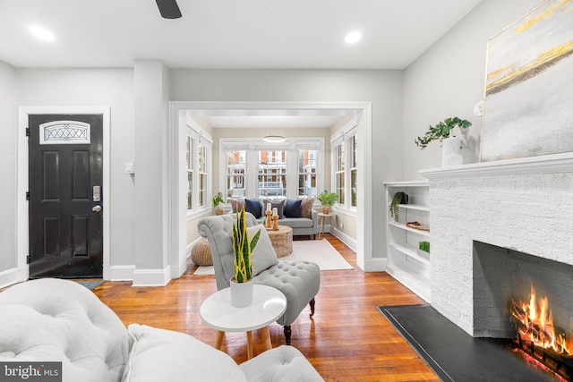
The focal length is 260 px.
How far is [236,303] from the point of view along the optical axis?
1.47m

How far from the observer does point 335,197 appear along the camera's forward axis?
19.6 feet

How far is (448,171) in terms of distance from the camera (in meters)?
2.13

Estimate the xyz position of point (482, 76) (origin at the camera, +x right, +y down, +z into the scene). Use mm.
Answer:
(1663, -974, 2242)

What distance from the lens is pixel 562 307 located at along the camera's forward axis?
1616 millimetres

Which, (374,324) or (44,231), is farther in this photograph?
(44,231)

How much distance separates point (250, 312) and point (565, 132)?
2038 millimetres

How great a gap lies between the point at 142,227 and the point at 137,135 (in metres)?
1.11

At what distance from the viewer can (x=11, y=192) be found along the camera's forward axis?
10.5 feet

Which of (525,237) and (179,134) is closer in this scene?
(525,237)

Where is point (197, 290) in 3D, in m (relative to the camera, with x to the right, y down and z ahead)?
(-0.99, 1.11, 2.93)

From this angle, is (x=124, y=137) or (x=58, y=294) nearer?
(x=58, y=294)

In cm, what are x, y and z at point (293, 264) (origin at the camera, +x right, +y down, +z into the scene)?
(6, 65, 235)

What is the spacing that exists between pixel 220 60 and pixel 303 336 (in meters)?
3.09

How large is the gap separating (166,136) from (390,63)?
296 centimetres

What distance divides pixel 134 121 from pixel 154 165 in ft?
1.97

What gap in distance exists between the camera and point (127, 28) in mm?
2570

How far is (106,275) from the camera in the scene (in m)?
3.30

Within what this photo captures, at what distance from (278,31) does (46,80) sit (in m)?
3.02

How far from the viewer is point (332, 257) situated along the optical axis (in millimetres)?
4211

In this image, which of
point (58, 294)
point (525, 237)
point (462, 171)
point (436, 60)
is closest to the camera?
point (58, 294)

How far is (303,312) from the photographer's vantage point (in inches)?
95.9

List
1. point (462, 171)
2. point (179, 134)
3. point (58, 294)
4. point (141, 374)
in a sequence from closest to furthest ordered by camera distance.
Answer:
point (141, 374), point (58, 294), point (462, 171), point (179, 134)
